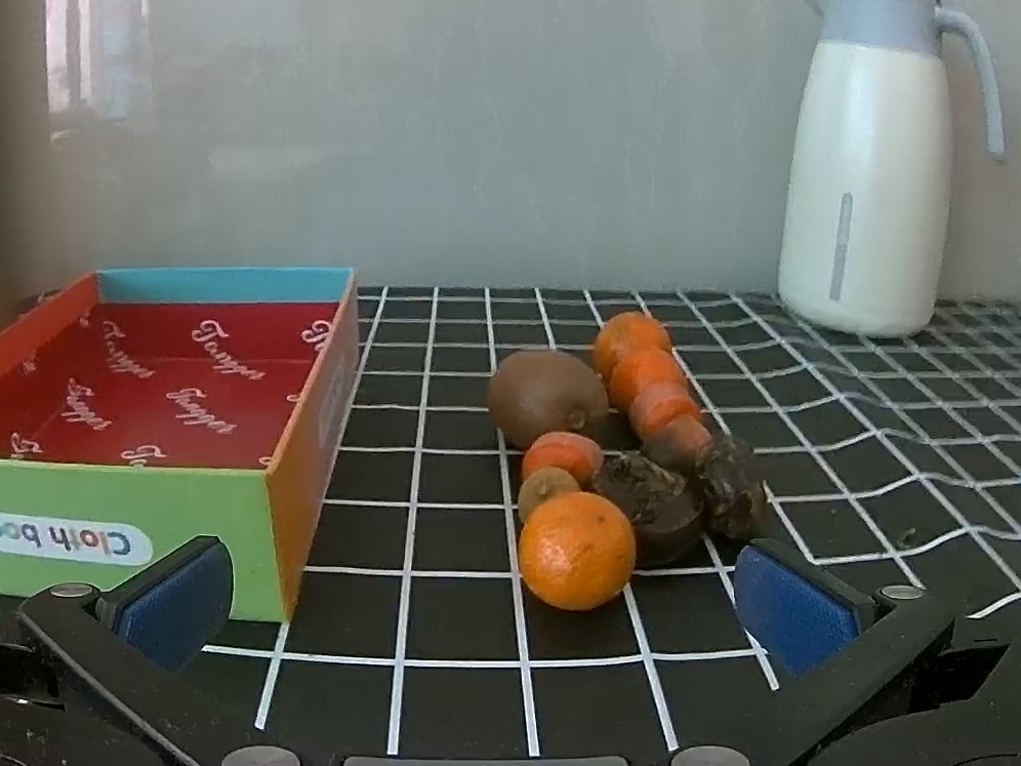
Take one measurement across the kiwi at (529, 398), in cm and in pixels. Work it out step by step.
Real span ~ 5.4 cm
Edge pixels: (487, 407), (602, 383)
Span in pixels = sqrt((602 - 487)**2 + (407 - 383)**2) = 117 px
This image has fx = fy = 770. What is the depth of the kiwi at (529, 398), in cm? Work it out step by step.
Depth = focal length * real span / span in pixels = 770 * 5.4 / 117 = 35.5 cm
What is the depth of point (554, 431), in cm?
33.5
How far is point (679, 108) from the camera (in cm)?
59.1
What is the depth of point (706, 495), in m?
0.28
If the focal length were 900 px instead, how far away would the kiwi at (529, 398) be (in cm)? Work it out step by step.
Depth = focal length * real span / span in pixels = 900 * 5.4 / 117 = 41.5 cm
